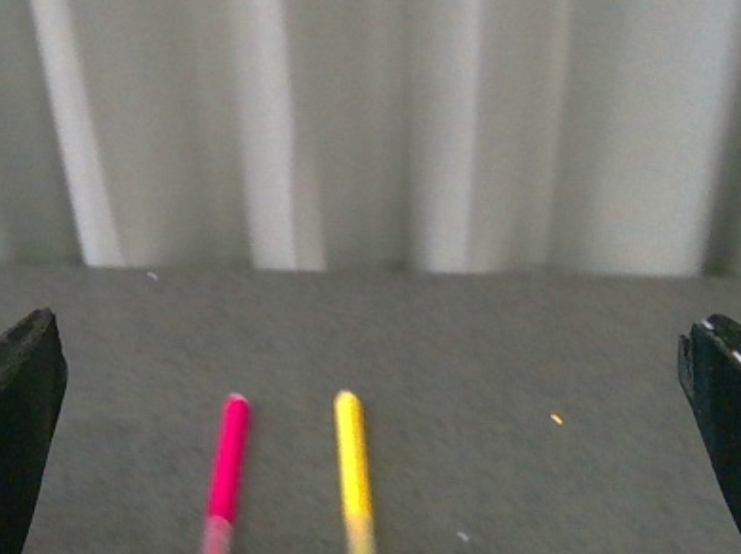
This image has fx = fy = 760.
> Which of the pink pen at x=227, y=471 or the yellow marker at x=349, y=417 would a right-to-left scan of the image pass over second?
The pink pen.
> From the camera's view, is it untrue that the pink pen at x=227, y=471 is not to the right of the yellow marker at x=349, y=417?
No.
